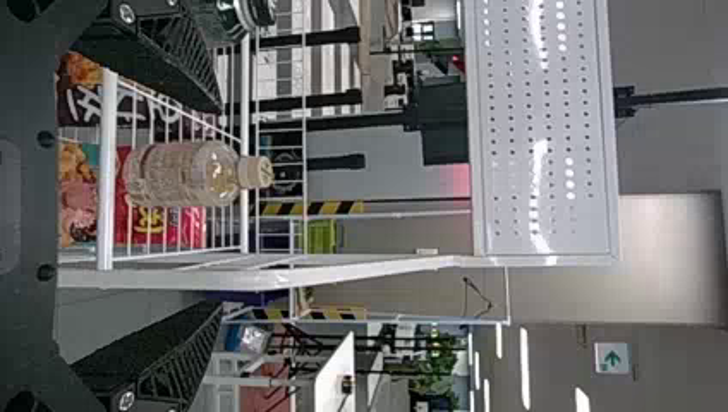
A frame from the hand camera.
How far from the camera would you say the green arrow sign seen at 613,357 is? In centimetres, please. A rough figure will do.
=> 258 centimetres
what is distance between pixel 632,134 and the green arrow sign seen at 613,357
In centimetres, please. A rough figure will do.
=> 155 centimetres
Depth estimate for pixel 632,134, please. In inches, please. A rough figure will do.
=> 99 inches
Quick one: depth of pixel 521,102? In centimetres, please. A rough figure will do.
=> 52 centimetres
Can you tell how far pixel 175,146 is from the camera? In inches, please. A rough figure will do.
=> 13 inches
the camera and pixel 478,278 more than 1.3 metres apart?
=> Yep
